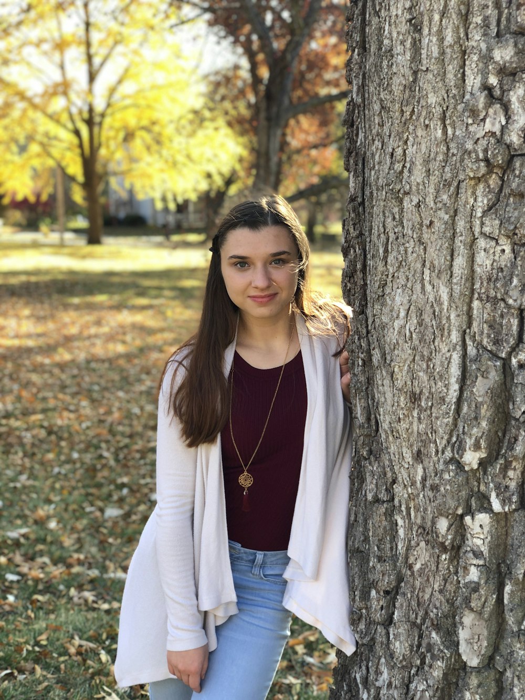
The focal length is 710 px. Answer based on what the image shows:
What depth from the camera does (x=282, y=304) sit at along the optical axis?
7.81ft

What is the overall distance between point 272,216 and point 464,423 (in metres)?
1.00

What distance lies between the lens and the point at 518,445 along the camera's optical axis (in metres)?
1.63

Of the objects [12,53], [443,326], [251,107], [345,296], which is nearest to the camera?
[443,326]

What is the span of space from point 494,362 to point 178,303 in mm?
12931

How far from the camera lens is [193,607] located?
2.34 m

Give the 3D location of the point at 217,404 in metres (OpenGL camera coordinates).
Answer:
(-0.15, -0.18, -2.29)

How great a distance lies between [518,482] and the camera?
1649mm

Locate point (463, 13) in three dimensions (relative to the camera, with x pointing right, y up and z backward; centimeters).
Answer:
(46, 77, -161)

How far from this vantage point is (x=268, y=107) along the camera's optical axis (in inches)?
293

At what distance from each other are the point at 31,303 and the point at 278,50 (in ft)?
23.5

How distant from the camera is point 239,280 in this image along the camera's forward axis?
92.5 inches

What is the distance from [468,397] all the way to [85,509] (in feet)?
13.3

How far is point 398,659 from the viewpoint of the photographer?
195 centimetres

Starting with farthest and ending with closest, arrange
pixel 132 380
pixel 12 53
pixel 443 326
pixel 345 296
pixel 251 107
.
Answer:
pixel 12 53 > pixel 251 107 > pixel 132 380 > pixel 345 296 > pixel 443 326

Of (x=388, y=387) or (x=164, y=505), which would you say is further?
(x=164, y=505)

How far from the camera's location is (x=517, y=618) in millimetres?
1685

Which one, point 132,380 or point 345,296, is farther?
point 132,380

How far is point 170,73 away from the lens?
72.9ft

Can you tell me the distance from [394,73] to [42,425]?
573 cm

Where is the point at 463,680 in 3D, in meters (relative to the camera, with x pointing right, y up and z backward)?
(0.51, -0.84, -1.79)

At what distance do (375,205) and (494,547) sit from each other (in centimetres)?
94

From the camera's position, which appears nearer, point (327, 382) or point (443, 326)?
point (443, 326)
